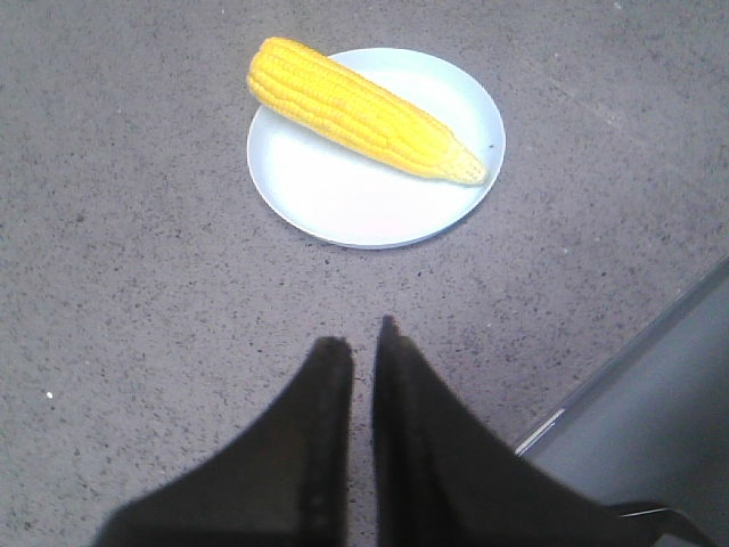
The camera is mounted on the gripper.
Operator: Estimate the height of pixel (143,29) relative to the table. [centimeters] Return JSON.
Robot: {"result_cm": 0.0}
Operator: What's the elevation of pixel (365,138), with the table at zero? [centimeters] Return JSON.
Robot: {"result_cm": 3.5}
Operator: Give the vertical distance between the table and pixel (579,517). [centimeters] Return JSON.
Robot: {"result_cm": 25.1}
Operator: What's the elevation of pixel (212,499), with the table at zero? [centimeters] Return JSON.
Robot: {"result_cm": 25.4}
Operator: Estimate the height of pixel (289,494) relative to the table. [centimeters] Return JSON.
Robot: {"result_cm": 25.1}
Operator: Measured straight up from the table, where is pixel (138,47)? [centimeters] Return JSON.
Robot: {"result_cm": 0.0}
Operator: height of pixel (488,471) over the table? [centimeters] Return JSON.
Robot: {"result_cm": 24.3}
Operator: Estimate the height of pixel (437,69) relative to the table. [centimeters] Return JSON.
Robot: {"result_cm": 1.7}
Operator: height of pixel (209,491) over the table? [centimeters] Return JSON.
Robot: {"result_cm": 25.2}
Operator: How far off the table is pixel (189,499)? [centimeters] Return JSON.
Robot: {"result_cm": 25.4}
